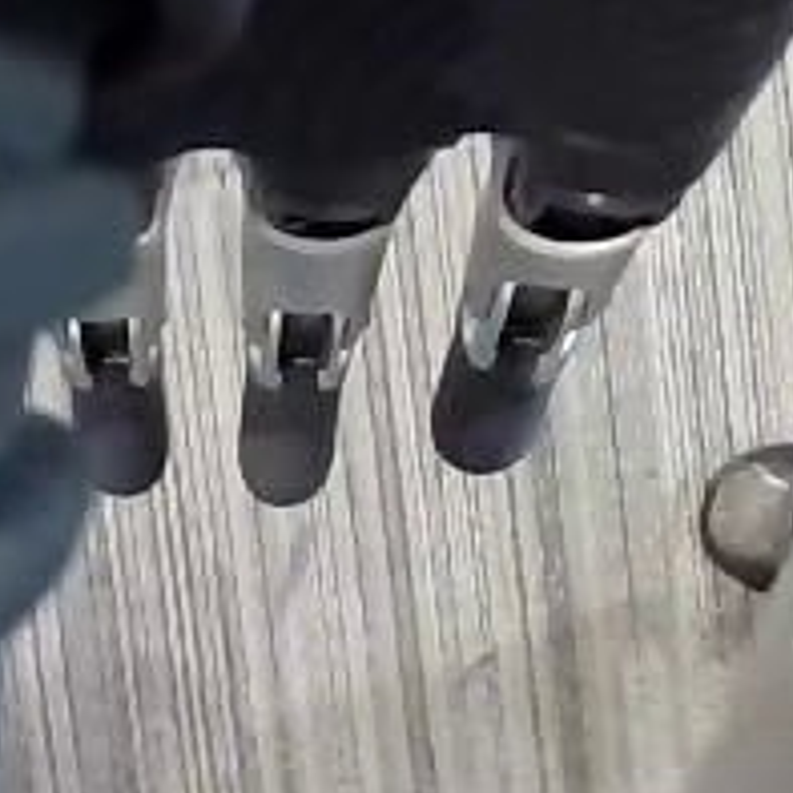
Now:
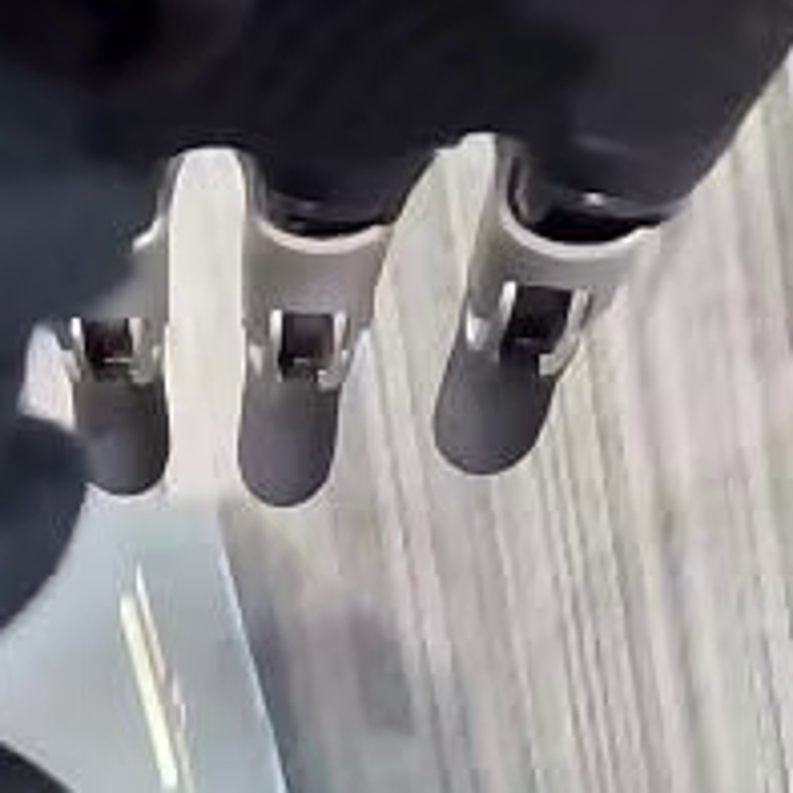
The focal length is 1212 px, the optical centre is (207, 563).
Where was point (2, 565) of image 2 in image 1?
on the gripper
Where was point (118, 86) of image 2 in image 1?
on the gripper
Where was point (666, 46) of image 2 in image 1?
on the gripper
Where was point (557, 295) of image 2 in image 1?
on the gripper
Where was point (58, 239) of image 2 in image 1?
on the gripper
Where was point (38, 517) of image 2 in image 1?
on the gripper
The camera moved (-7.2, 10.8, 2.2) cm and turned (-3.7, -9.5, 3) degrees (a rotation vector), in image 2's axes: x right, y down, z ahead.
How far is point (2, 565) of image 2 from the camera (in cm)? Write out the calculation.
In image 1: it moves with the camera, so can't triangulate
Depth by eye ~ 6.5 cm
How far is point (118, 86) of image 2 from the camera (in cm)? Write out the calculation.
In image 1: it moves with the camera, so can't triangulate
Depth by eye ~ 6.2 cm
